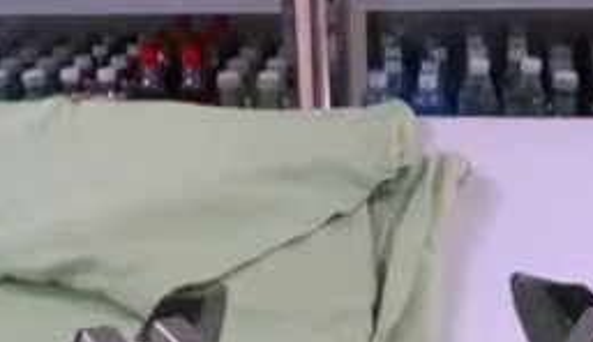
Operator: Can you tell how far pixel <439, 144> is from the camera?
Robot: 460 millimeters.
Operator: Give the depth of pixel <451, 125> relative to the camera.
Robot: 482 millimeters.
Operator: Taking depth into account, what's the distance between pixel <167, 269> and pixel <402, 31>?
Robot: 1114 millimeters.
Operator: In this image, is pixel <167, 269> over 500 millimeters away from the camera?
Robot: Nope.
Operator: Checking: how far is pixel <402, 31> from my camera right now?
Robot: 1401 millimeters.
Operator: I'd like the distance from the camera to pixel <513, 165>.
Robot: 430 millimeters.
